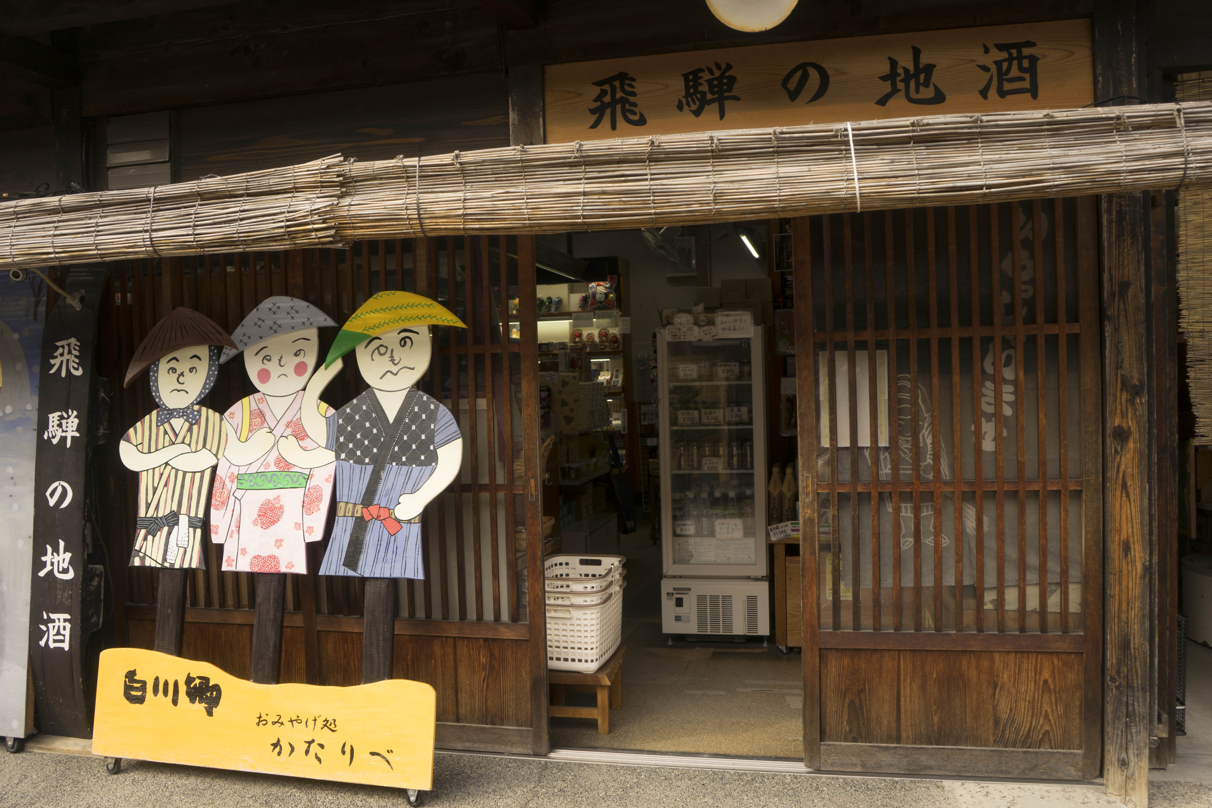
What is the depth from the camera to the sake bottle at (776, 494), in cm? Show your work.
Opposite edges: (775, 463), (774, 524)
Actual size across the view: about 28.9 cm
Size in the image = sqrt((775 - 774)^2 + (524 - 463)^2) = 61 px
Focal length: about 940 px
Distance = focal length * actual size / size in the image = 940 * 28.9 / 61 = 445.3 cm
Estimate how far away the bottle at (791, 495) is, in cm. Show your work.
Opposite edges: (789, 462), (790, 521)
Actual size across the view: about 27.7 cm
Size in the image = sqrt((790 - 789)^2 + (521 - 462)^2) = 59 px
Distance = focal length * actual size / size in the image = 940 * 27.7 / 59 = 441.3 cm
